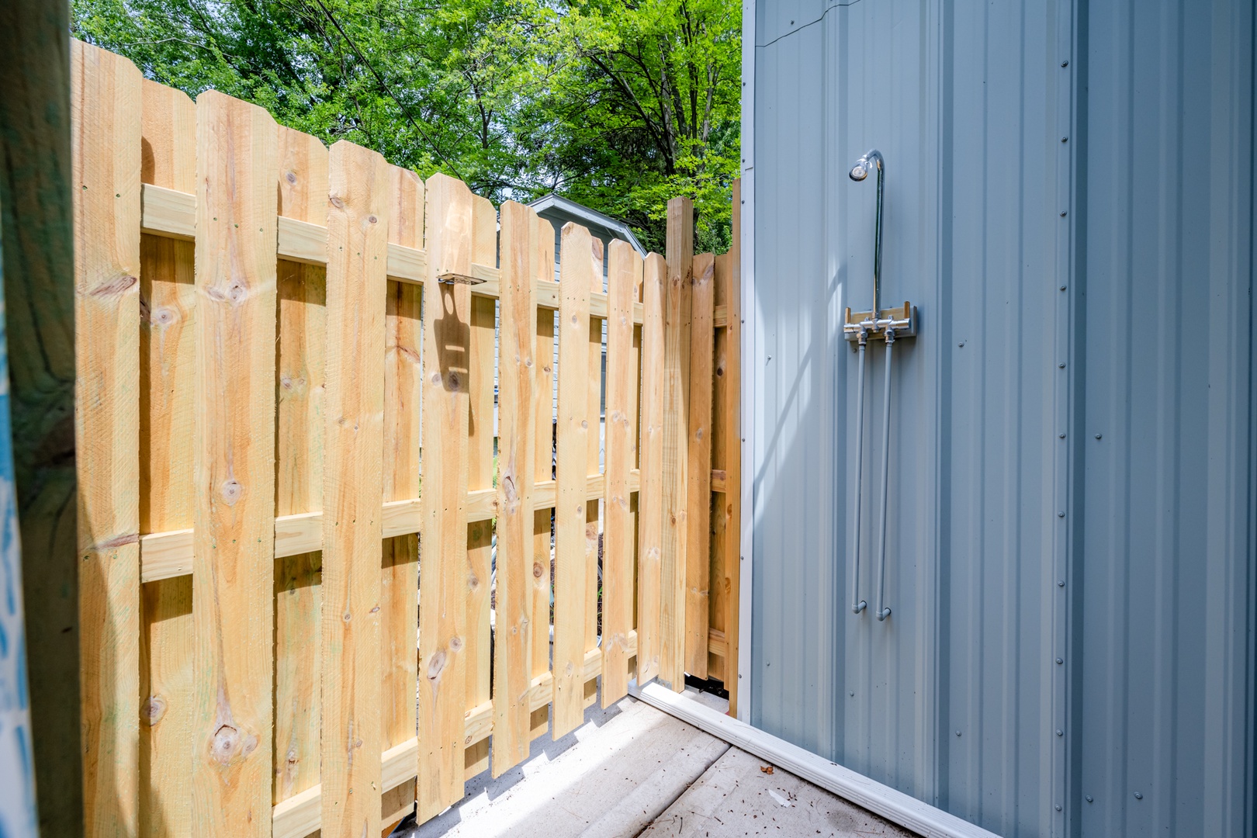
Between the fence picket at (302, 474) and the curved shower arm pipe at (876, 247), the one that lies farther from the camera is the curved shower arm pipe.
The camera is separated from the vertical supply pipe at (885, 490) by 207 cm.
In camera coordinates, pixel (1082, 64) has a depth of 180 cm.
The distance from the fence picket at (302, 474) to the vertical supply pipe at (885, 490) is 165 cm.
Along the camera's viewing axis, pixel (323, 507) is 165 cm out.
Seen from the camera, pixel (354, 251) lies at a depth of 169 cm.
